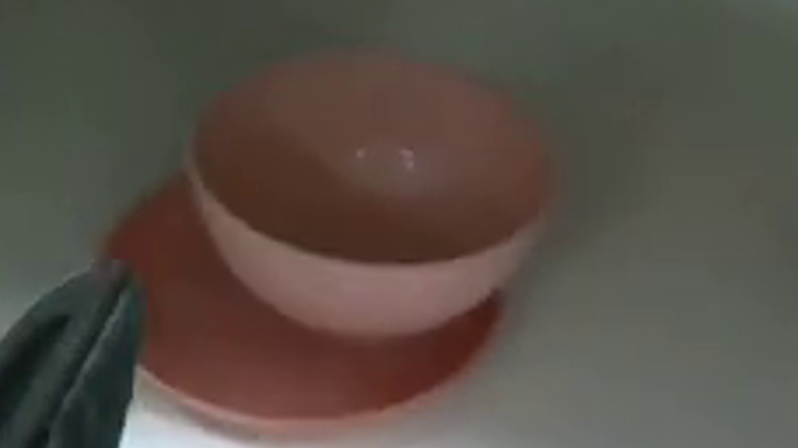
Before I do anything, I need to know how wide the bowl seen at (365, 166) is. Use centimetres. 13.7 cm wide.
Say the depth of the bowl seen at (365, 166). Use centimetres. It's 49.3 cm away.
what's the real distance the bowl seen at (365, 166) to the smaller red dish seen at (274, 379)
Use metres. Around 0.115 m.
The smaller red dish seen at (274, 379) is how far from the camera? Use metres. I'd estimate 0.427 m.
